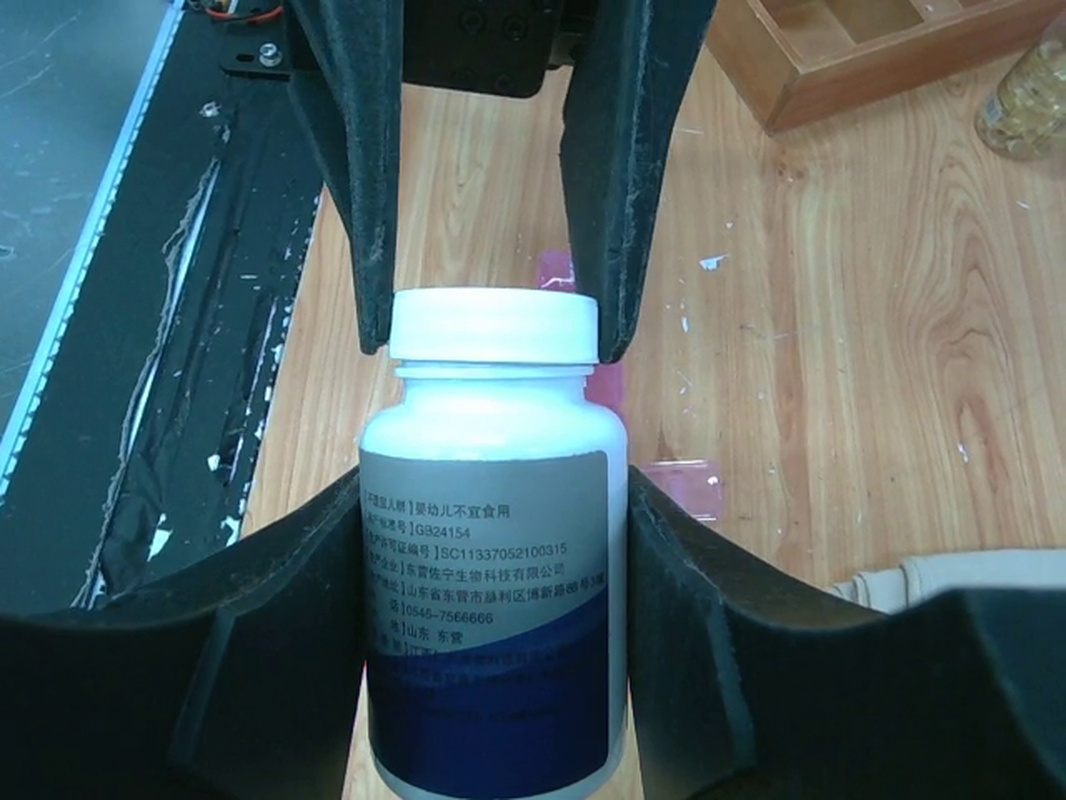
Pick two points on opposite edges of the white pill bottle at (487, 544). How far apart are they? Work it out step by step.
Physical size: about 4.5 cm
Edge pixels: (363, 544), (625, 544)
Size in pixels = 625 - 363 = 262 px
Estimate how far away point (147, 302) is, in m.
0.347
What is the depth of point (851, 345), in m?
0.343
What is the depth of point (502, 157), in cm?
38.5
